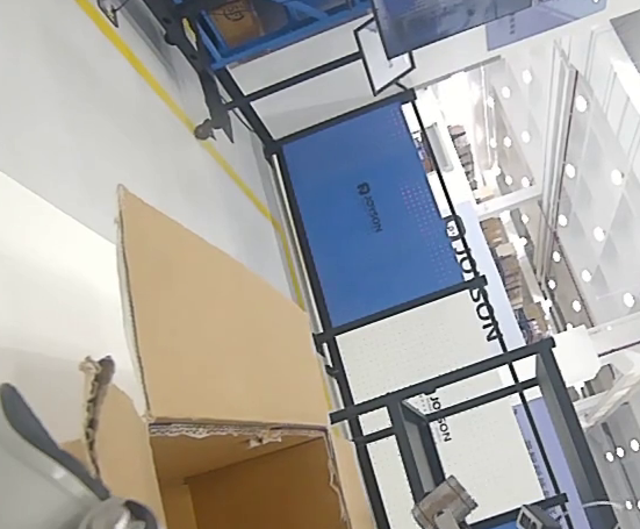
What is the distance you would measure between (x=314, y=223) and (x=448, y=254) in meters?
0.955

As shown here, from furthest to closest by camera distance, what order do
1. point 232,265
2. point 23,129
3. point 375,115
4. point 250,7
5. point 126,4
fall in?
point 375,115 > point 250,7 > point 126,4 > point 23,129 > point 232,265

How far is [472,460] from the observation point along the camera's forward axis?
3014 mm

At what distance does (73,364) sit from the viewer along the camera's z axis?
19.17 inches

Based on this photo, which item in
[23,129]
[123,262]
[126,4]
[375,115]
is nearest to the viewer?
[123,262]

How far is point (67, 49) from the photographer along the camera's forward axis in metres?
2.184

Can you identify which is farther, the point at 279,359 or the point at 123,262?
the point at 279,359

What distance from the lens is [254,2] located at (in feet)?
11.171

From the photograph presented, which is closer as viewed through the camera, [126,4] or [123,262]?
[123,262]

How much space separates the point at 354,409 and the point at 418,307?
2.375 metres

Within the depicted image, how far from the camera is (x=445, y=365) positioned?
327.7 centimetres

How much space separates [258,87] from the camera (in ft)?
12.712

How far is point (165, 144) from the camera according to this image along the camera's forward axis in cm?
265.4

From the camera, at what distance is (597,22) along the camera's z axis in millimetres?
3891

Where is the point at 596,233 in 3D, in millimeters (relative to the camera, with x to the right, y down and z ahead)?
(2596, -341, 5025)

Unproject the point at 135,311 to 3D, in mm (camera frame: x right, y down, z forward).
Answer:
(-87, 23, 287)

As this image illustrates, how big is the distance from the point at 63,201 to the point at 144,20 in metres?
1.509

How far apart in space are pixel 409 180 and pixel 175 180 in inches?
68.96

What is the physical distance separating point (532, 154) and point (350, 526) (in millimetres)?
4911

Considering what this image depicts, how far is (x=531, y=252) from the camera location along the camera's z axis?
5.061 m

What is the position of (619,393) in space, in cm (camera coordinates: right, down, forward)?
(293.7, 122.6, 497.1)

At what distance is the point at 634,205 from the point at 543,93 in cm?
137.9

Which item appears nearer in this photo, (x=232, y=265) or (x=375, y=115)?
(x=232, y=265)
